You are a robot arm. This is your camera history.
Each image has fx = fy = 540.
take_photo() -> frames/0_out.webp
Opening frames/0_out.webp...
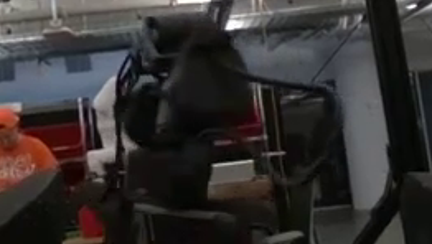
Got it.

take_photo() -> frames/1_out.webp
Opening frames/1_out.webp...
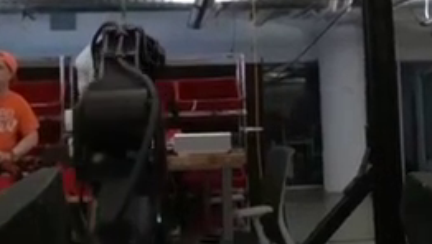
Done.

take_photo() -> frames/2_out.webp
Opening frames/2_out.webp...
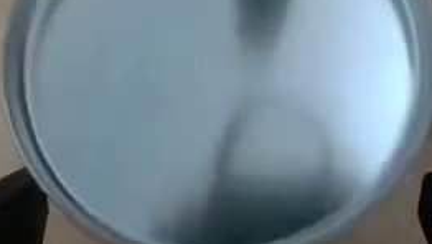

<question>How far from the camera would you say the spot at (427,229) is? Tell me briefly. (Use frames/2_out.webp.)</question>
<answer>0.4 feet.</answer>
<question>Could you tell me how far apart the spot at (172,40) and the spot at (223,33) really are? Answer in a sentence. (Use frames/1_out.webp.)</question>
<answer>The distance is about 1.6 feet.</answer>
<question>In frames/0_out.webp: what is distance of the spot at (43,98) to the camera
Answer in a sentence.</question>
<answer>The camera is 16.4 feet from the spot at (43,98).</answer>
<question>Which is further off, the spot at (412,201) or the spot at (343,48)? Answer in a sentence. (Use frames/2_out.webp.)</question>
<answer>I think the spot at (412,201).</answer>
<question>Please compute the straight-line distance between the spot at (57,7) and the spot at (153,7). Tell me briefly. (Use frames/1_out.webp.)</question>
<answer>Somewhere around 3.1 feet.</answer>
